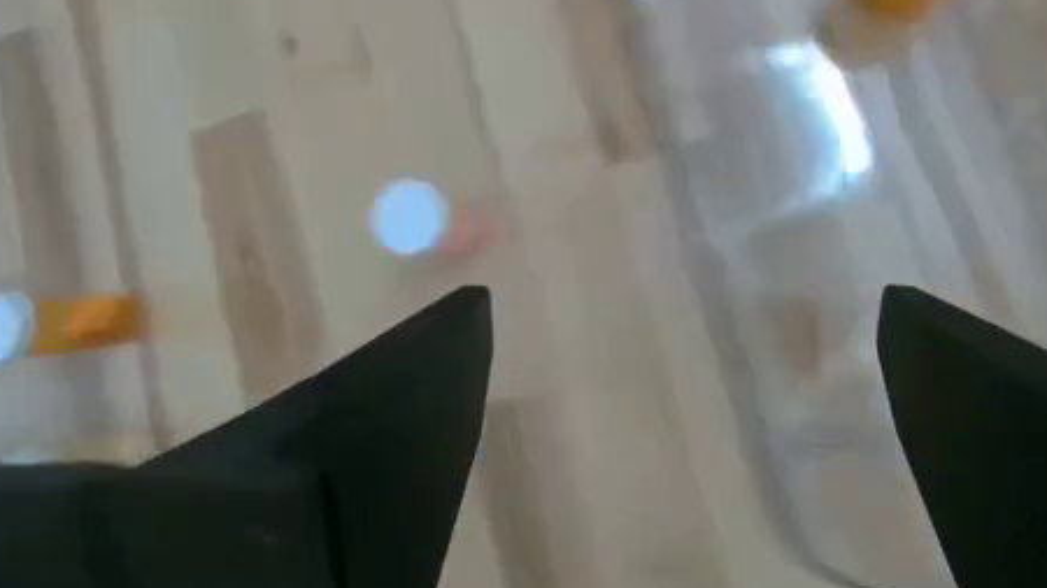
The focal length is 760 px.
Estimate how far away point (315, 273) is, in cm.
32.5
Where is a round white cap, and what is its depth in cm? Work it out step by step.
Location: (408, 212)
Opposite edges: (371, 217), (450, 217)
Size in pixels = 450 - 371 = 79 px
Real size ~ 2.9 cm
Depth = focal length * real size / size in pixels = 760 * 2.9 / 79 = 27.9 cm
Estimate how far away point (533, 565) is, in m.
0.30
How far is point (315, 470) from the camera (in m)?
0.06
